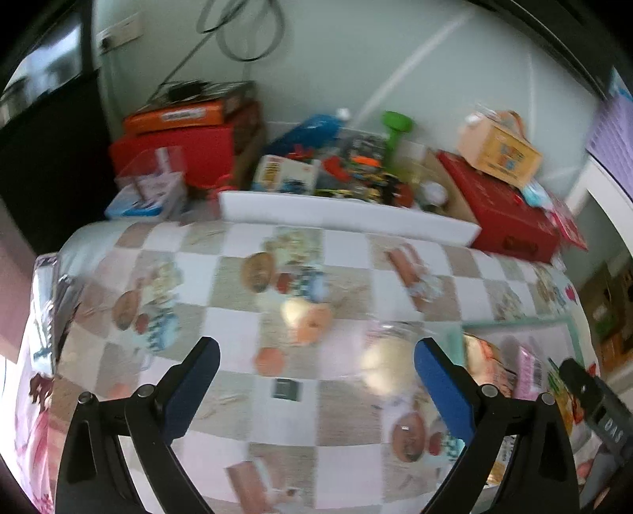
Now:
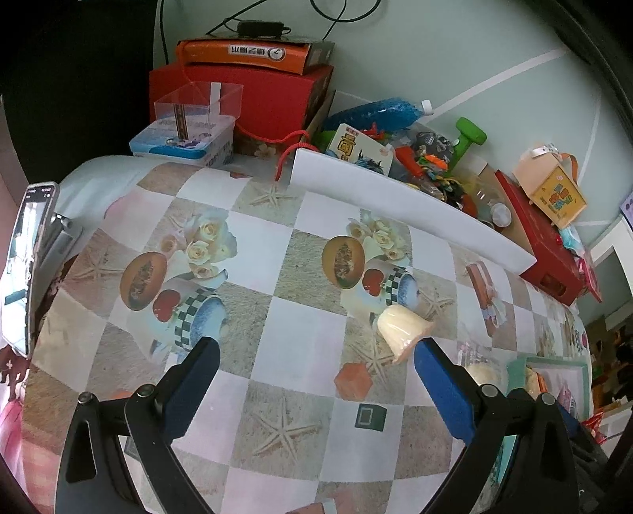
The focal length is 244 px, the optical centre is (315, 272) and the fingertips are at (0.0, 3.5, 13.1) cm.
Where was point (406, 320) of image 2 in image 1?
[310, 309]
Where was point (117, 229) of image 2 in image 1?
[105, 279]
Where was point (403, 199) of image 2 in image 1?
[313, 209]
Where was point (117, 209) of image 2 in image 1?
[104, 266]
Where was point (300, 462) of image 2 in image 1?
[231, 425]
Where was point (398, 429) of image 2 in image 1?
[314, 400]
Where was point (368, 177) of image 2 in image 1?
[278, 200]
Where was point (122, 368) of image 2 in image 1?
[116, 370]
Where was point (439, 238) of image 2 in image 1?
[358, 233]
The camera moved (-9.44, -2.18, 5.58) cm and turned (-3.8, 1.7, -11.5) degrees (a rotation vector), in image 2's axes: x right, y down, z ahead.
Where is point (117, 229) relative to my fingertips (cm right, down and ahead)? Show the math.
Match in image 1: (105, 279)
Lens distortion: too large to triangulate
Estimated depth: about 16.5 cm
Right of the camera: about -18.0 cm
Down from the camera: about -3.9 cm
From the fingertips = (right, down, depth) - fingertips = (-18.0, -3.9, 16.5) - (0.0, 3.5, 13.1) = (-18.0, -7.4, 3.4) cm
Between the fingers? no
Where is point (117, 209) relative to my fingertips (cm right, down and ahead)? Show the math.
Match in image 1: (104, 266)
Lens distortion: too large to triangulate
Estimated depth: about 17.0 cm
Right of the camera: about -18.9 cm
Down from the camera: about -6.0 cm
From the fingertips = (right, down, depth) - fingertips = (-18.9, -6.0, 17.0) - (0.0, 3.5, 13.1) = (-18.9, -9.5, 3.9) cm
Between the fingers? no
